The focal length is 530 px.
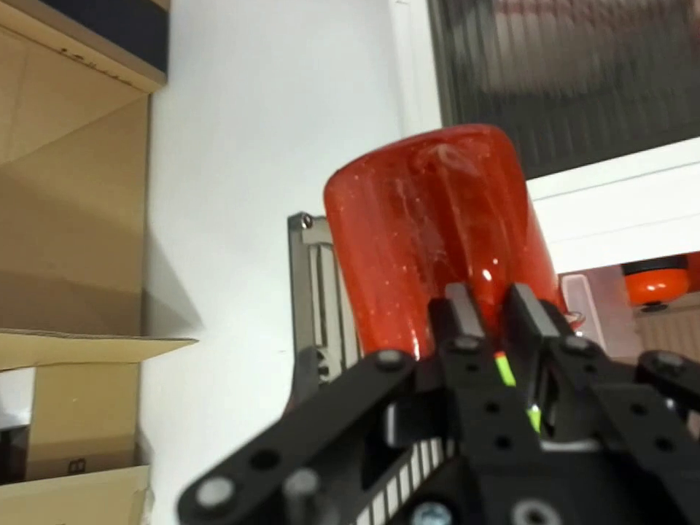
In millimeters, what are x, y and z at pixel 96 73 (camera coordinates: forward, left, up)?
(1051, 476, 357)

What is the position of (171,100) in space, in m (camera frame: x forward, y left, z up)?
(1.084, 0.349, 0.318)

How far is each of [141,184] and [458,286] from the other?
3.391ft

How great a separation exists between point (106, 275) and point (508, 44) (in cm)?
83.2

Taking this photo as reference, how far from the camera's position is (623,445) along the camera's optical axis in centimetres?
8.7

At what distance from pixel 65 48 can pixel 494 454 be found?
1.13 metres

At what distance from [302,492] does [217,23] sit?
1084mm

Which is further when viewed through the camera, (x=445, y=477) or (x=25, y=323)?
(x=25, y=323)

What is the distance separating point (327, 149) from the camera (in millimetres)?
819

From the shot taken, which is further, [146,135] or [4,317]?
[146,135]

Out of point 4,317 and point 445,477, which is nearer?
point 445,477

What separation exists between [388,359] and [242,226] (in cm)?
81.8

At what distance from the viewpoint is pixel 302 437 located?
0.10 meters

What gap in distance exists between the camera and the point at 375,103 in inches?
30.46

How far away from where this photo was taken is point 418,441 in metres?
0.12

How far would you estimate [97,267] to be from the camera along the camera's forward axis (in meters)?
0.98

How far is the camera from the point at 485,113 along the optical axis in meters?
0.40

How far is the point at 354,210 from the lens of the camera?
0.18 m

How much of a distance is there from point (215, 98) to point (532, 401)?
977 millimetres

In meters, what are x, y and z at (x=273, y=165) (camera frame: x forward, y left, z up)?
(0.885, 0.124, 0.158)

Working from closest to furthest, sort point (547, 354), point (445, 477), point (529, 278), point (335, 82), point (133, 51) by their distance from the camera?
point (445, 477), point (547, 354), point (529, 278), point (335, 82), point (133, 51)

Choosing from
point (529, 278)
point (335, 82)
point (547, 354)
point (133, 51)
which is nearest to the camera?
point (547, 354)

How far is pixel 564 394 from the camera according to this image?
0.377 feet
